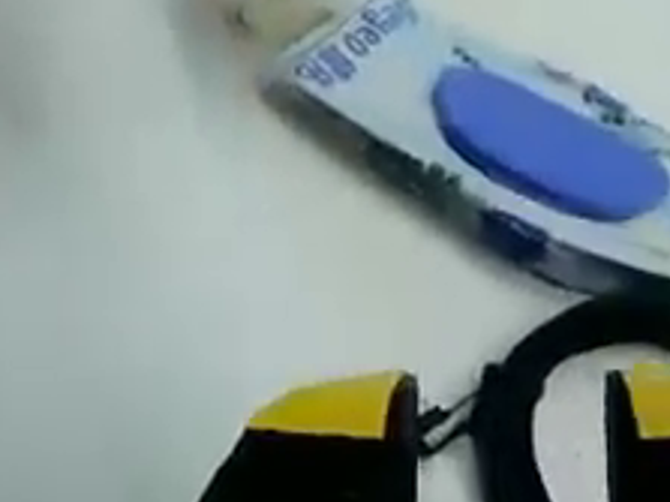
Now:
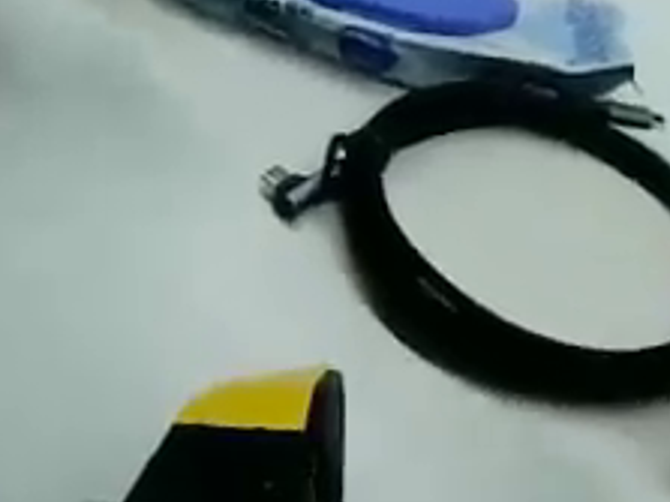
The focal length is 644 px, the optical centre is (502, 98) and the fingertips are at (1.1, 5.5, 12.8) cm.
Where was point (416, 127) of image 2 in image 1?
[564, 345]
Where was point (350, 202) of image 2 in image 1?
[493, 451]
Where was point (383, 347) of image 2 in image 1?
out of view
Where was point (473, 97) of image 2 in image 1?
[624, 308]
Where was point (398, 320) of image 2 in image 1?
out of view
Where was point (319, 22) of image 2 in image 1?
[466, 196]
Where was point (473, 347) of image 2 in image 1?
out of view
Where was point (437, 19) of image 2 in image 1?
[588, 201]
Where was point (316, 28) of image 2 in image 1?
[460, 199]
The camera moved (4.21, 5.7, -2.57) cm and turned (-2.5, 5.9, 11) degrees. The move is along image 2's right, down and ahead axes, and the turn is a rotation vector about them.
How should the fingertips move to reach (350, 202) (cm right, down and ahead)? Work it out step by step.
Same point in image 1: (493, 451)
Lens distortion: too large to triangulate
Depth by eye ≈ 18.0 cm
Right of the camera ≈ -4.4 cm
Down from the camera ≈ 3.0 cm
From the fingertips = (right, down, depth) - fingertips = (-4.4, 3.0, 18.0) - (1.1, 5.5, 12.8) = (-5.5, -2.5, 5.2) cm
Is that point where the fingertips would close? no
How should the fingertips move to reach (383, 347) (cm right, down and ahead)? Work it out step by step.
Same point in image 1: out of view, so can't triangulate
Depth by eye ≈ 15.1 cm
Right of the camera ≈ -3.0 cm
Down from the camera ≈ 6.3 cm
From the fingertips = (right, down, depth) - fingertips = (-3.0, 6.3, 15.1) - (1.1, 5.5, 12.8) = (-4.1, 0.8, 2.3) cm
Is that point where the fingertips would close? no
